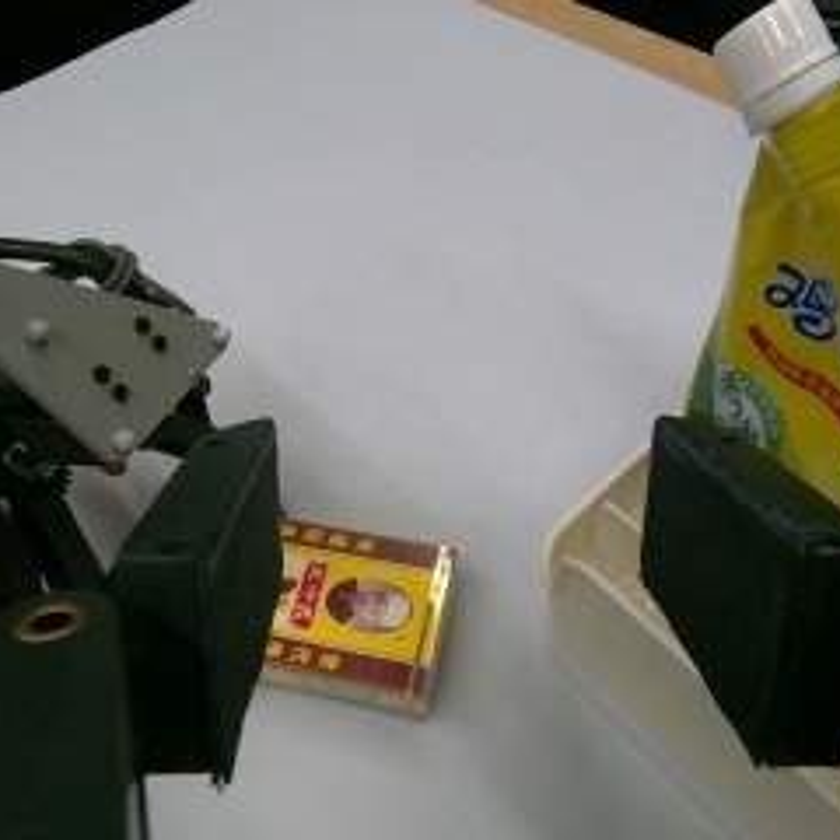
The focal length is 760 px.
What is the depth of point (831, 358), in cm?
18.9
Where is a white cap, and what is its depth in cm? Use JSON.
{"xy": [782, 61], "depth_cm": 15.2}
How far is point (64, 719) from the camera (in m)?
0.06
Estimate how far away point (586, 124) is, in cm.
48.4
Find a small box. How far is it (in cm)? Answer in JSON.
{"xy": [369, 586], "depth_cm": 28.7}
